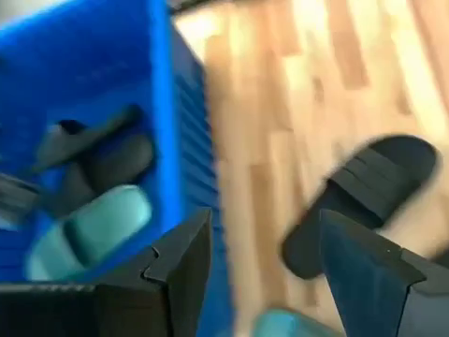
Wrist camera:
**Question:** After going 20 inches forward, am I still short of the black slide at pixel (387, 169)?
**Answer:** no

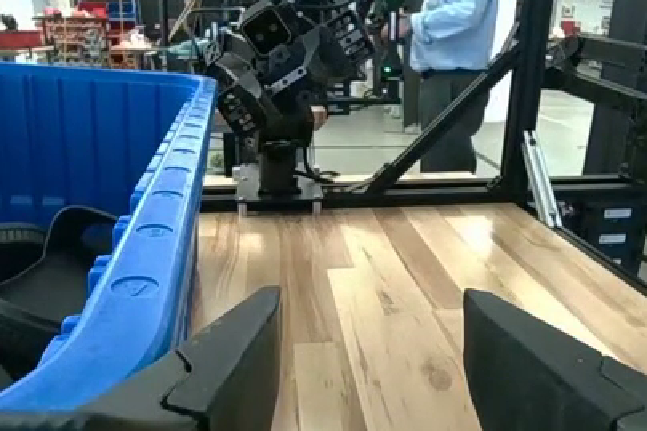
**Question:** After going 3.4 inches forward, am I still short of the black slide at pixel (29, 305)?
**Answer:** yes

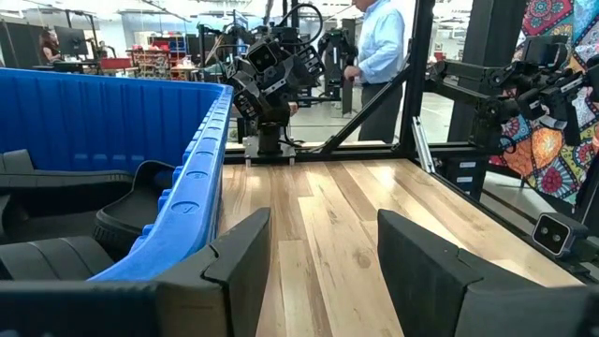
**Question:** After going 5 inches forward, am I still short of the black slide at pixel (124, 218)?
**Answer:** yes

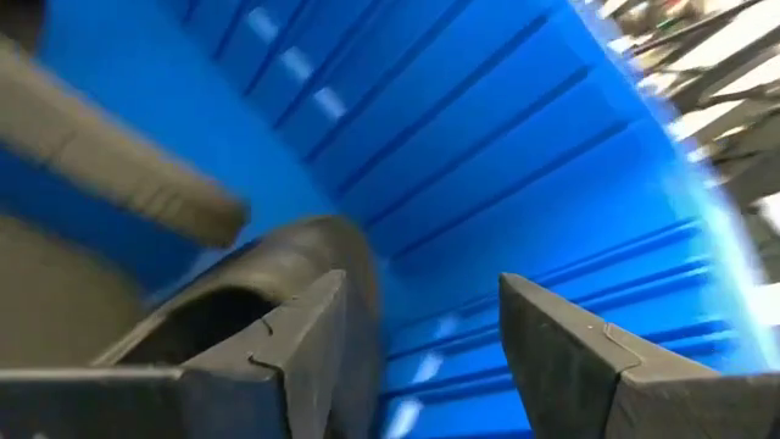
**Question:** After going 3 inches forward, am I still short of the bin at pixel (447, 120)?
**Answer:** yes

